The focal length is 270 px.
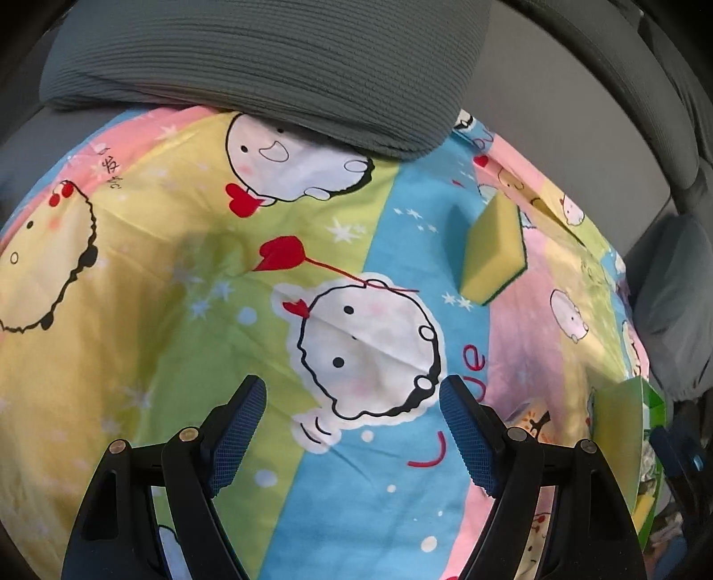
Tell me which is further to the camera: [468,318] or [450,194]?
[450,194]

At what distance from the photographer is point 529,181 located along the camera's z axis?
37.6 centimetres

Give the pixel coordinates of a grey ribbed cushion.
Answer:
(268, 67)

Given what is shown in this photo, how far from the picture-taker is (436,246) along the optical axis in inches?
9.49

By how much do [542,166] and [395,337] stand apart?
0.46m

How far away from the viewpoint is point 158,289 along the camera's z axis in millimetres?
150

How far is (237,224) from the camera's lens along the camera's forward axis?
0.627 feet

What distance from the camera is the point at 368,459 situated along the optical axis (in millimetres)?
144

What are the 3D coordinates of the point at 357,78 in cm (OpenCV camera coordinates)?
(0.3, -19.9, 18.2)

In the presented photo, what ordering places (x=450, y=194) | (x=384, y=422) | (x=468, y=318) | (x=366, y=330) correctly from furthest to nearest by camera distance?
(x=450, y=194) → (x=468, y=318) → (x=366, y=330) → (x=384, y=422)

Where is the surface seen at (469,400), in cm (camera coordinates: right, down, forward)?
(4.3, 3.5, 9.2)

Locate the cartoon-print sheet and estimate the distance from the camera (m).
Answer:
(178, 267), 0.160 m

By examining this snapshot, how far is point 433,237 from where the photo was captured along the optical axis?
0.804ft

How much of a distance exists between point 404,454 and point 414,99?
292mm

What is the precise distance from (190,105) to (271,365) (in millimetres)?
277

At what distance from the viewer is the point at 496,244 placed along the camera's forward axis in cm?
18.2

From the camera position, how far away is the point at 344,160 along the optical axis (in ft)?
0.86

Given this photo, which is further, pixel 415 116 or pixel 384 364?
pixel 415 116

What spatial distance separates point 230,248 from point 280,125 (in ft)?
0.62
